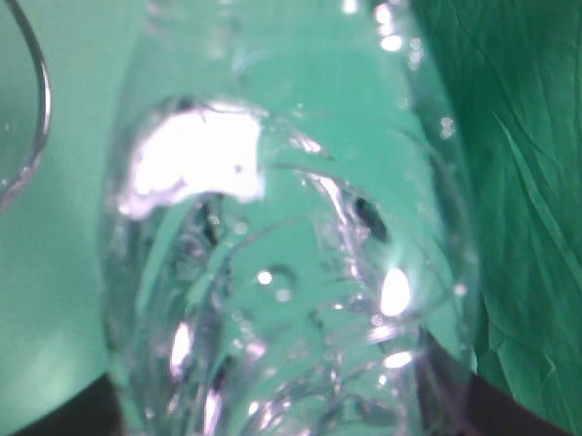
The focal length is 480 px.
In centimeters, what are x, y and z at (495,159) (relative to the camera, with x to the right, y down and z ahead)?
(17.6, -5.0, 41.2)

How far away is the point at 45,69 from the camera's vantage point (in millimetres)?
185

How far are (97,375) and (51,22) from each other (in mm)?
138

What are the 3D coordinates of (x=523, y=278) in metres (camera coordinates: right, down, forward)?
(0.189, 0.049, 0.394)

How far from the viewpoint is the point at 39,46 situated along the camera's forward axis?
0.185m

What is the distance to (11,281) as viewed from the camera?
0.159 metres

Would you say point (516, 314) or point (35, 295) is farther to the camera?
point (516, 314)

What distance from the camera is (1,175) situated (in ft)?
0.540

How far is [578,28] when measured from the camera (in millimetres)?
377

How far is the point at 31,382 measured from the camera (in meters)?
0.157

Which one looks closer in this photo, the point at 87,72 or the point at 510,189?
the point at 87,72

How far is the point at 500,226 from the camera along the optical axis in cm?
40.7

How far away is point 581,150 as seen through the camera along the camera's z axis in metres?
0.372

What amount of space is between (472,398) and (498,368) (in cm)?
36.4

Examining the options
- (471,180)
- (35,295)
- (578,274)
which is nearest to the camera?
(35,295)

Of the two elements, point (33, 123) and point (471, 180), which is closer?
point (33, 123)

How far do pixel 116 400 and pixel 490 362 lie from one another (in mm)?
391

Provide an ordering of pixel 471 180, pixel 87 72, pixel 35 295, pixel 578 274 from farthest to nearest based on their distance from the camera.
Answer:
1. pixel 471 180
2. pixel 578 274
3. pixel 87 72
4. pixel 35 295

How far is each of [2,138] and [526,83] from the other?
0.386 metres

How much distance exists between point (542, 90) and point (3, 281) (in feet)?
1.308

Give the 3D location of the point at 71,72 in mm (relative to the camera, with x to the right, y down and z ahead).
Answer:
(-88, -59, 192)

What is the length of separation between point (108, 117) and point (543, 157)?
33.8 cm

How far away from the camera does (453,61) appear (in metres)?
0.444
